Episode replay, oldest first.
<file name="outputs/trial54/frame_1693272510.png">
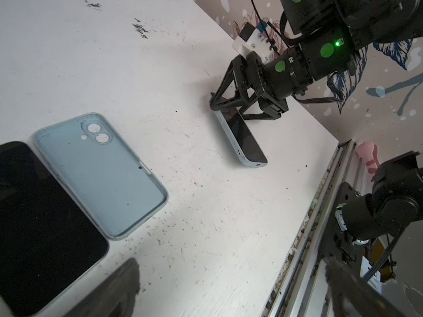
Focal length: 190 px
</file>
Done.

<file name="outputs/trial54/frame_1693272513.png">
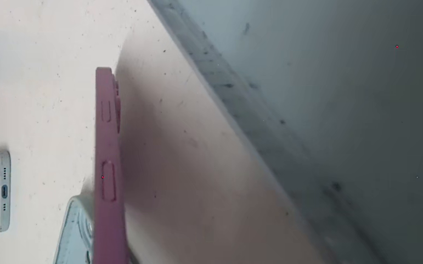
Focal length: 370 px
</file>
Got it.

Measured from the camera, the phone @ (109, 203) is 0.099 m away.
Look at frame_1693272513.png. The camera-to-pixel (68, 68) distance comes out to 0.246 m.
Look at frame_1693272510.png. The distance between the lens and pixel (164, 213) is 0.241 m.
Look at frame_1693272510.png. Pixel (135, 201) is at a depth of 0.235 m.
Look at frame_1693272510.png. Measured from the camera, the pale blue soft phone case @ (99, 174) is 0.238 m away.
